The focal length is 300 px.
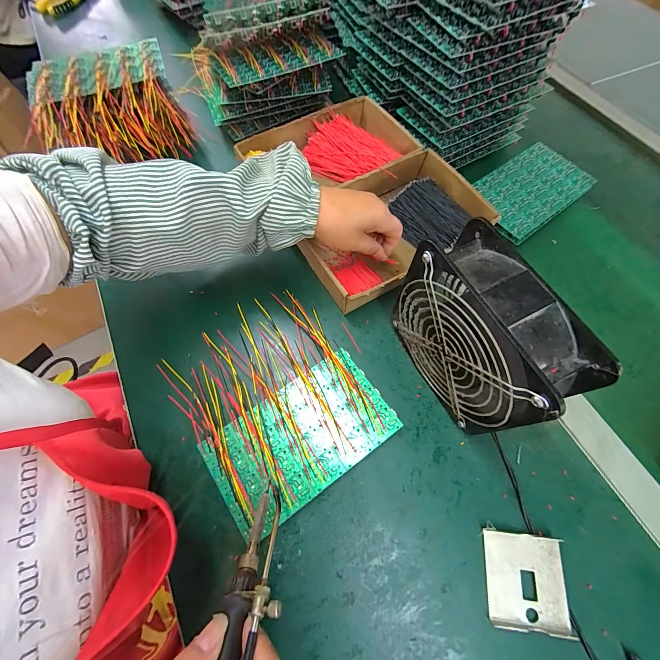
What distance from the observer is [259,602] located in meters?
0.182

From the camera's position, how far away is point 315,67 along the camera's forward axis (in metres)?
0.449

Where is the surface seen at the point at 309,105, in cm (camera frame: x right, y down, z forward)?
(-3.4, -37.2, 49.9)

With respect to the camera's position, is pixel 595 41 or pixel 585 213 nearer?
pixel 585 213

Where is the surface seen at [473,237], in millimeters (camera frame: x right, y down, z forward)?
(117, -76, 246)

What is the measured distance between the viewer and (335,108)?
1.522 feet

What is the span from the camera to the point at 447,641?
0.249 meters

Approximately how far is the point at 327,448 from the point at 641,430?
0.339 metres

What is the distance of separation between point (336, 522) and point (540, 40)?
1.965 ft

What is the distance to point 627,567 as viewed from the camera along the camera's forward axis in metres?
0.267

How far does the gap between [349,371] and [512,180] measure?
378mm

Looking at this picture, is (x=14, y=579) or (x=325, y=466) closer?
(x=14, y=579)

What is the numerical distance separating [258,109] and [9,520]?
543 millimetres

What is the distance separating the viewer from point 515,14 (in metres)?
0.318

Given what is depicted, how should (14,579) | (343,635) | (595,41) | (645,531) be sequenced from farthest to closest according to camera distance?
(595,41), (645,531), (343,635), (14,579)

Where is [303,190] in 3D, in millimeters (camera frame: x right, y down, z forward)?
(-25, -130, 280)

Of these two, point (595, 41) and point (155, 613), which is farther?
point (595, 41)

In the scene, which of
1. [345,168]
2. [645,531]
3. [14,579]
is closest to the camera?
[14,579]

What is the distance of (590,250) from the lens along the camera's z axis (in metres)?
0.424

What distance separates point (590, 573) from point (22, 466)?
0.451m

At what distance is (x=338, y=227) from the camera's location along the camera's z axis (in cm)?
30.1

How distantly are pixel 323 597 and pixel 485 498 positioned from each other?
17.2 centimetres

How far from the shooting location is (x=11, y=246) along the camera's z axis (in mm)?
213
